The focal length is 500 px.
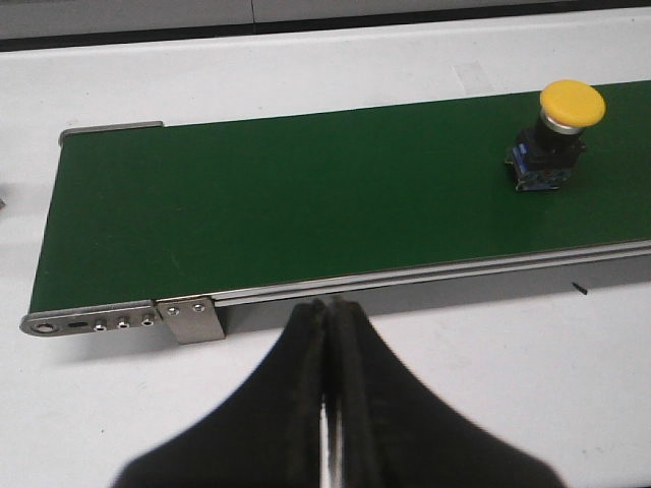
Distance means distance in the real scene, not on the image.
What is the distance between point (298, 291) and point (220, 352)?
8.6 centimetres

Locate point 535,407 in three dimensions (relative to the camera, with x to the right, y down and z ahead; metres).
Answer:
(0.143, 0.127, 0.344)

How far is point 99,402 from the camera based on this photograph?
34.4cm

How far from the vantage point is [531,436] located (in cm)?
33.3

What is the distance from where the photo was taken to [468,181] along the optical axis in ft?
1.190

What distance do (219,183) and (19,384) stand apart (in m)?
0.196

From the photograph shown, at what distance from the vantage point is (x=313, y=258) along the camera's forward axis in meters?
0.327

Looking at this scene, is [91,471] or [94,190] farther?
[94,190]

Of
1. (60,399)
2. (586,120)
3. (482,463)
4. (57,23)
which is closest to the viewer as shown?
(482,463)

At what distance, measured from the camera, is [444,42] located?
1.843ft

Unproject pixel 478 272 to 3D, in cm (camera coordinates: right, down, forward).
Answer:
(10.3, 3.5, 33.9)

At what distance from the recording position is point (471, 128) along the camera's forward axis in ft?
1.287

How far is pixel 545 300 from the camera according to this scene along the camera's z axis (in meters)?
0.387

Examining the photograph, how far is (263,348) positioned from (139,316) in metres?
0.096

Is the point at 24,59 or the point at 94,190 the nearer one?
the point at 94,190

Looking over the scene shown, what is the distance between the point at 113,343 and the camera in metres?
0.367

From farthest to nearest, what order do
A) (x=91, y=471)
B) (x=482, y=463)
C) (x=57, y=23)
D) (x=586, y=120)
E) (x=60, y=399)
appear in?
(x=57, y=23)
(x=60, y=399)
(x=91, y=471)
(x=586, y=120)
(x=482, y=463)

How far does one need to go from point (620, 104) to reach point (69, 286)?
1.412 feet

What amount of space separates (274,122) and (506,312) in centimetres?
23.2

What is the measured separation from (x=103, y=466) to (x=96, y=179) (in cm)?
19.3

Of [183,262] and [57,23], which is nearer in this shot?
[183,262]

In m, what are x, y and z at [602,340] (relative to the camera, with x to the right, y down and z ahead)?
(0.203, 0.087, 0.370)

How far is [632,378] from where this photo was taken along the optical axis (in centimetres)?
35.4
